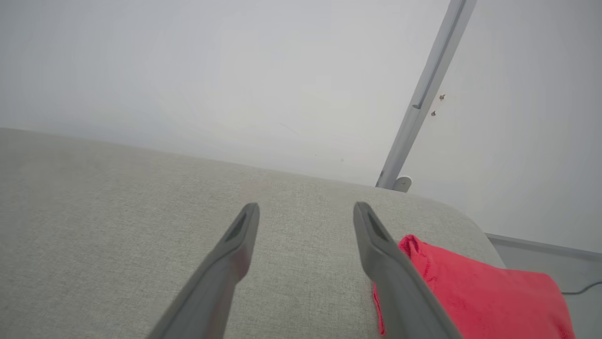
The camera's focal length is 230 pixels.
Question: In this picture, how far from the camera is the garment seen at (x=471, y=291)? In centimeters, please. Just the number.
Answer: 23.3

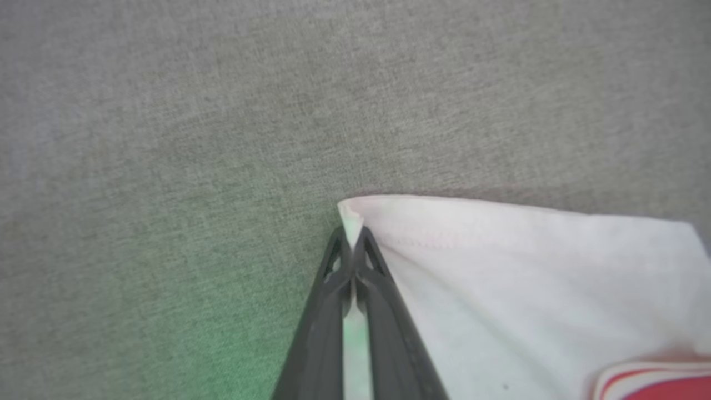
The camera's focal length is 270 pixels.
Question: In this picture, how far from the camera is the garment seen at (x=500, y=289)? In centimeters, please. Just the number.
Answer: 10.2

